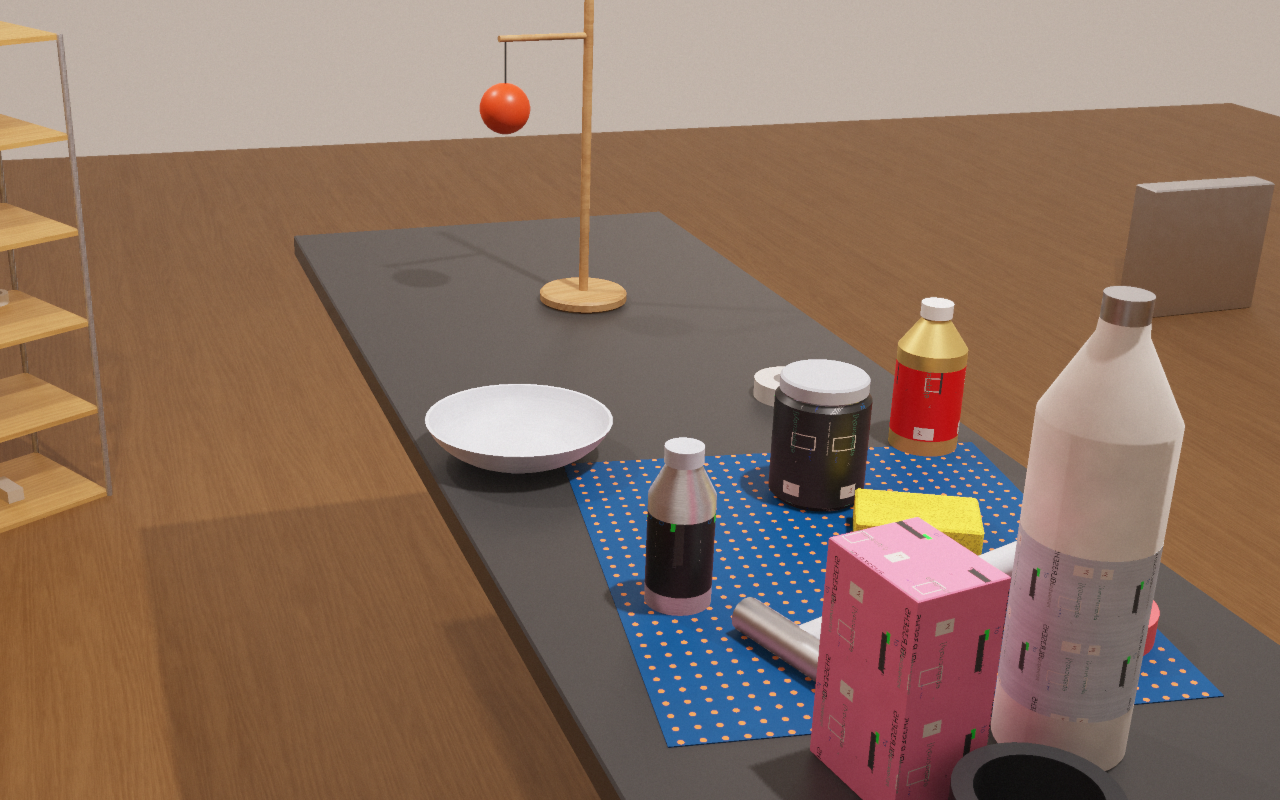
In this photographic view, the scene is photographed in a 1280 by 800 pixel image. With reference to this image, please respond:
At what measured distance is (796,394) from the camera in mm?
1285

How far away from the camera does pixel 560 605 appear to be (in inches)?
45.41

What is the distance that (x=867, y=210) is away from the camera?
4913mm

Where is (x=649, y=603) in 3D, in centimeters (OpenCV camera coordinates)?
(0.7, 15.5, 115.2)

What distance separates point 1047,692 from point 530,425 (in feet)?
2.085

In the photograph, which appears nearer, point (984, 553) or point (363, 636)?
point (984, 553)

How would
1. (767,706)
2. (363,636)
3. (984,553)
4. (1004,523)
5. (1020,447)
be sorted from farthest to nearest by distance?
(1020,447), (363,636), (1004,523), (984,553), (767,706)

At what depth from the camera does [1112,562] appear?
91.4cm

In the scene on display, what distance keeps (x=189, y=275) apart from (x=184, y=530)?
1.522 meters

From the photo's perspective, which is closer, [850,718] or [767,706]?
[850,718]

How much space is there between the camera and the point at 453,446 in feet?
4.363

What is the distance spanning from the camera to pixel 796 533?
127.6 centimetres

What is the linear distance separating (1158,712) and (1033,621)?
16.4 centimetres

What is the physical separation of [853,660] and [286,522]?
6.429 ft

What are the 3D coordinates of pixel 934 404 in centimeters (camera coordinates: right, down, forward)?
(27.6, 0.4, 141.4)

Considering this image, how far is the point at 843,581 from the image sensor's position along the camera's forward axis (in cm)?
92.2

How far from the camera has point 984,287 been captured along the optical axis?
4180 millimetres
